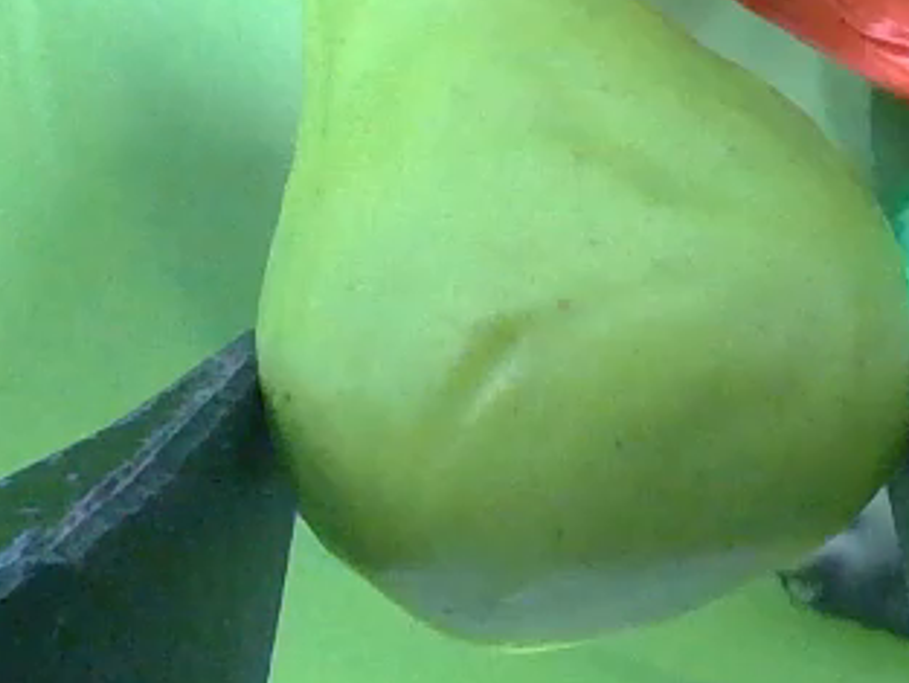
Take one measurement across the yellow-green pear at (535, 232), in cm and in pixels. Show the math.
Actual size ≈ 5.9 cm
Edges: (281, 202), (904, 277)
Apparent size = √((904 − 281)² + (277 − 202)²) = 627 px
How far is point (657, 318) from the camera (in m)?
0.104
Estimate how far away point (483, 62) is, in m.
0.112
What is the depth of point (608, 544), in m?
0.107
